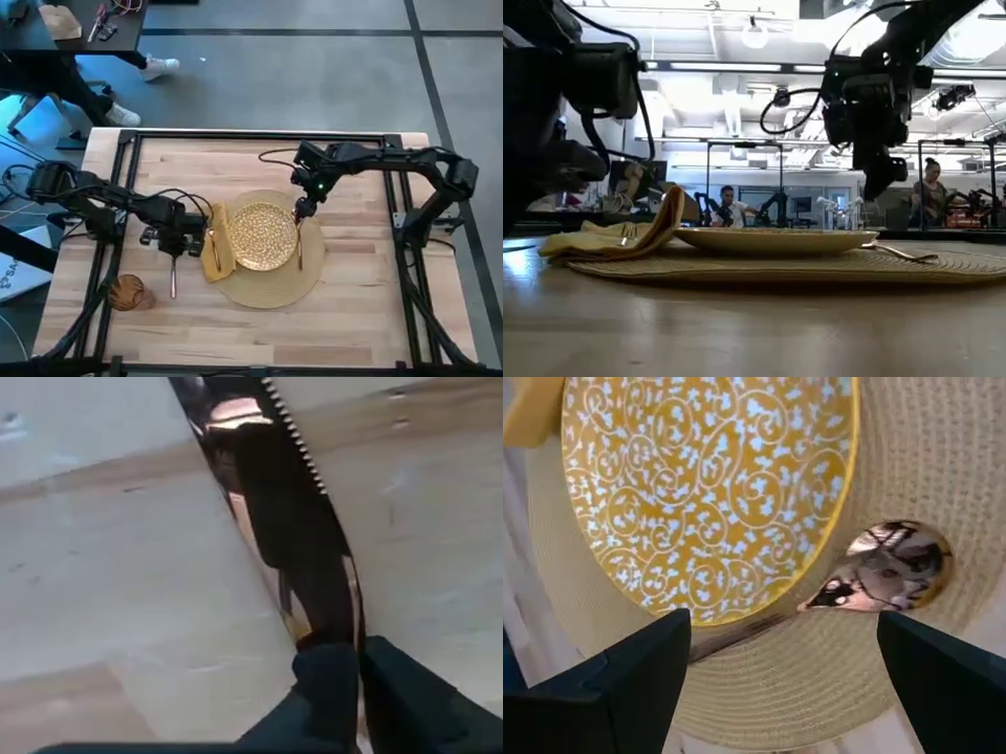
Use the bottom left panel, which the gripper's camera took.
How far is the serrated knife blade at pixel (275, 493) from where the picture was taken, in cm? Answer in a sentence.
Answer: Seen from the camera, the serrated knife blade at pixel (275, 493) lies at a depth of 8.2 cm.
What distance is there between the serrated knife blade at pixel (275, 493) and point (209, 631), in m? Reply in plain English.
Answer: Straight-line distance, the serrated knife blade at pixel (275, 493) to point (209, 631): 0.036 m.
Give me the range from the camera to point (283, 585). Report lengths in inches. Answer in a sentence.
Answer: Point (283, 585) has a depth from the camera of 3.6 in.
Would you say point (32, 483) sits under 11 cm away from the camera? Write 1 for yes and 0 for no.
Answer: 1
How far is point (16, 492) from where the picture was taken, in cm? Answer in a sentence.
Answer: Seen from the camera, point (16, 492) lies at a depth of 8.7 cm.
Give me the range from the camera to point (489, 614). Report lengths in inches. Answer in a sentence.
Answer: Point (489, 614) sits 3.3 in from the camera.
